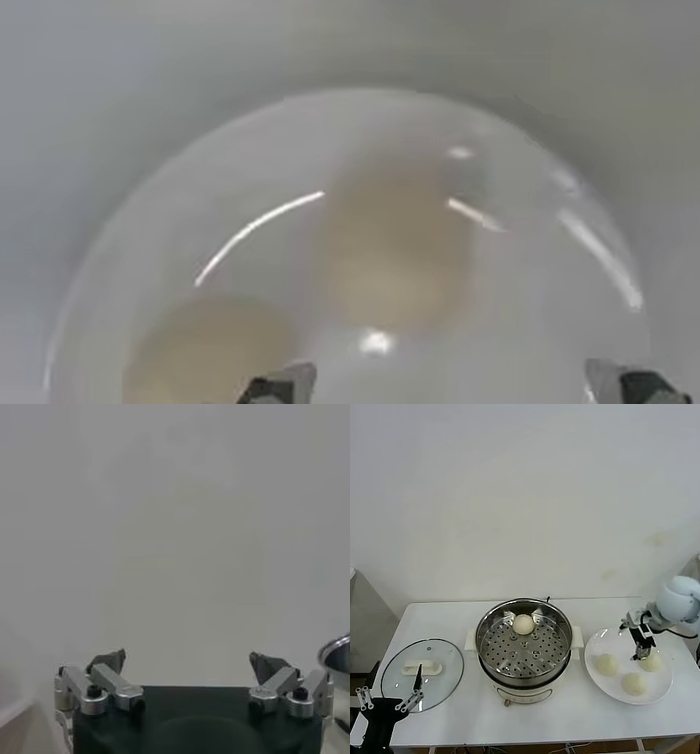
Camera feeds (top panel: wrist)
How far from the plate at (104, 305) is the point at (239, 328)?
Just about 6.4 cm.

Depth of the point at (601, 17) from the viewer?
Close to 38.2 cm.

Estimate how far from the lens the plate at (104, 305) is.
33.4 cm or so.

